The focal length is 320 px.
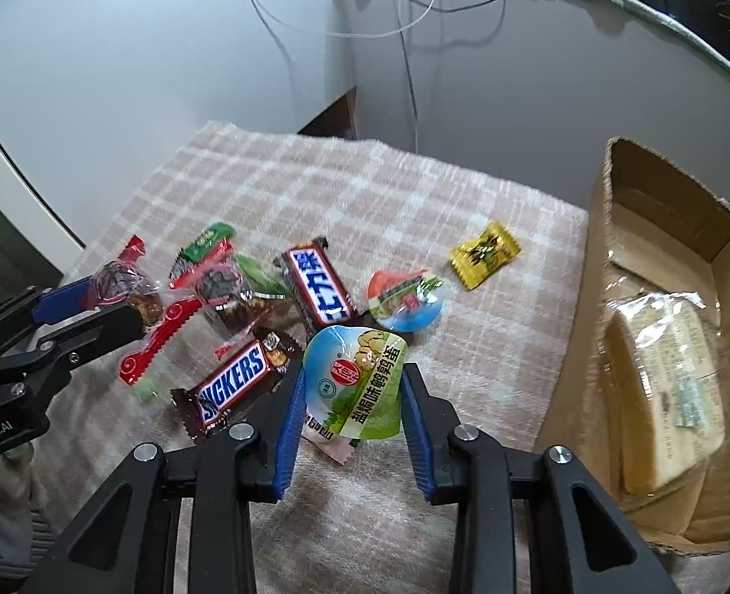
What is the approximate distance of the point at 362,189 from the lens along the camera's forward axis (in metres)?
0.238

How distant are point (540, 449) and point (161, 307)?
19.2cm

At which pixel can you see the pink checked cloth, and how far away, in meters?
(347,188), 0.240 meters

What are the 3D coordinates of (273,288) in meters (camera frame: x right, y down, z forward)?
(-0.053, -0.005, 0.183)

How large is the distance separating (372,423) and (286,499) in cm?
7.5

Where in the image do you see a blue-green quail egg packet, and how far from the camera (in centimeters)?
(360, 383), 10.9 centimeters

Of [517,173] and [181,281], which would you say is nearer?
[181,281]

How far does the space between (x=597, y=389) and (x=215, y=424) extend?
210 millimetres

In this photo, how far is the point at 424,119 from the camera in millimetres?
608

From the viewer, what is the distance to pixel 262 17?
0.322m

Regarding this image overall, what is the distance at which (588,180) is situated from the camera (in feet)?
1.645

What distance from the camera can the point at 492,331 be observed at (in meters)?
0.173

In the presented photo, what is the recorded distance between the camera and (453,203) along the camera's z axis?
224 millimetres

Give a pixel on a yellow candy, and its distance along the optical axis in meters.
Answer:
[483, 253], 0.190 meters

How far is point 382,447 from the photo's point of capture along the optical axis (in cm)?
14.9

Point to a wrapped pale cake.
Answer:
(662, 377)

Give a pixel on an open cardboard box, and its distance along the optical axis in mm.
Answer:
(604, 209), 139 mm

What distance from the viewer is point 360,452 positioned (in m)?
0.148

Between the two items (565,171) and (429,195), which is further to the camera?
(565,171)

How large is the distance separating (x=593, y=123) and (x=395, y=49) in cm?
40.2

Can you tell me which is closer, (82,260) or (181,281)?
(181,281)

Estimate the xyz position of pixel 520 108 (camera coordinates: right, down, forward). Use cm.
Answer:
(29.5, -34.5, 47.4)
